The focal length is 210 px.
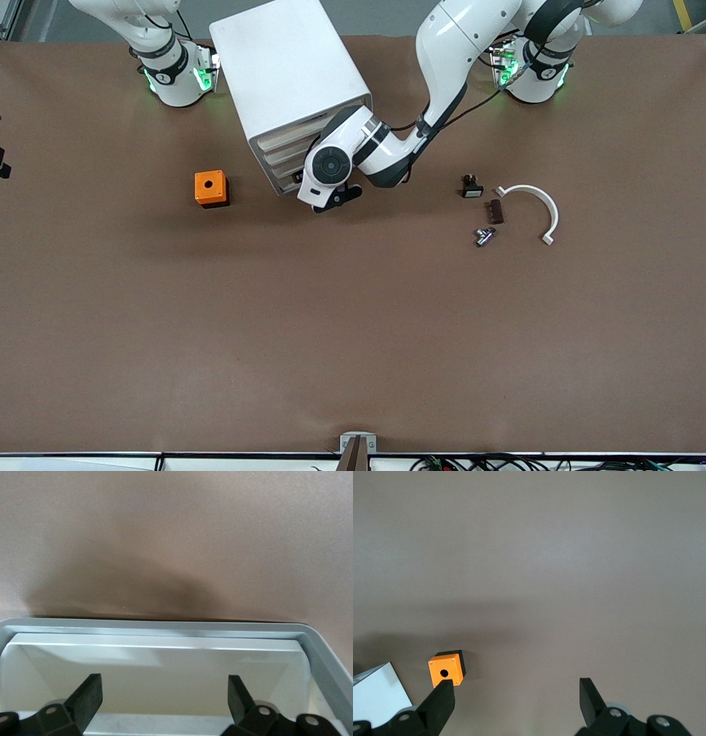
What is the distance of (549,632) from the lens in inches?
24.31

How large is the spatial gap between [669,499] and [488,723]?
0.832 meters

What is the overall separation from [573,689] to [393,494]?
0.735 m

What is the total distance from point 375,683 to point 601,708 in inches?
24.23

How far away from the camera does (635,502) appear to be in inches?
22.32

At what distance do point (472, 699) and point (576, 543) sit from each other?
549 mm

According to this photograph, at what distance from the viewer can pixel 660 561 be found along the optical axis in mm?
594

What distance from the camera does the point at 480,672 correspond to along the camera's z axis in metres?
0.631

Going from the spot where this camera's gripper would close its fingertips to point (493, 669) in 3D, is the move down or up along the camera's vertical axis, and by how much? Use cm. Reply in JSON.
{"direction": "down", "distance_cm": 13.3}

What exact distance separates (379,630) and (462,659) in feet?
0.812

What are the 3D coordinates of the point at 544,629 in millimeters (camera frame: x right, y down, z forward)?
(40, 73, 616)

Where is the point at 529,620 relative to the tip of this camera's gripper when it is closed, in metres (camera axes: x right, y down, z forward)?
(0.006, -0.013, 0.447)

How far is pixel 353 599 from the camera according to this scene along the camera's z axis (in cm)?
58.7

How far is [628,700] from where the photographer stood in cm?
65.9

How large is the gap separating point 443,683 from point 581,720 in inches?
25.16

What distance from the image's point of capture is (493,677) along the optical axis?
2.083 feet

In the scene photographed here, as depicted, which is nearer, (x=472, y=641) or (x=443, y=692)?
(x=443, y=692)

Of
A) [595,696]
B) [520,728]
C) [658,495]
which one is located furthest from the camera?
[520,728]

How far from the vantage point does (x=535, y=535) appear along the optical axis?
1.884ft

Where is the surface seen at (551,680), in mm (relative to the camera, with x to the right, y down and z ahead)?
(63, 229, 641)

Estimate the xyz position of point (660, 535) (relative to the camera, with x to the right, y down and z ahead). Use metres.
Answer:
(0.359, -0.190, 0.582)

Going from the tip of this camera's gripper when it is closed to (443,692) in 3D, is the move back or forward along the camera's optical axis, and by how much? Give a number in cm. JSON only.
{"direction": "back", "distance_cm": 2.9}

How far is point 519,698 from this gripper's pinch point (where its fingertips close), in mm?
535

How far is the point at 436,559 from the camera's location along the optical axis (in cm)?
57.7

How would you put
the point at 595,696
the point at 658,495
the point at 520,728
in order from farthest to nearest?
the point at 520,728, the point at 658,495, the point at 595,696

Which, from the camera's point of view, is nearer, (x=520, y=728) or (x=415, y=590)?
(x=415, y=590)
